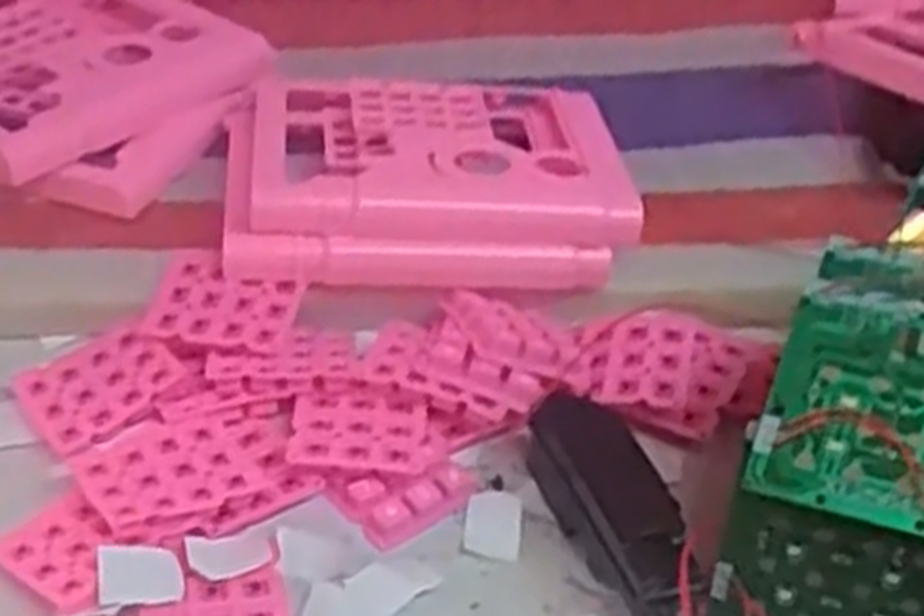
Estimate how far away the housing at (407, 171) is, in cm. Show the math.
Endpoints: (225, 184), (641, 198)
Actual size ≈ 18.6 cm
Size in pixels = sqrt((641 - 225)^2 + (198 - 184)^2) = 416 px
Focal length ≈ 1300 px
Distance from the camera = focal length * actual size / size in pixels = 1300 * 18.6 / 416 = 58.1 cm
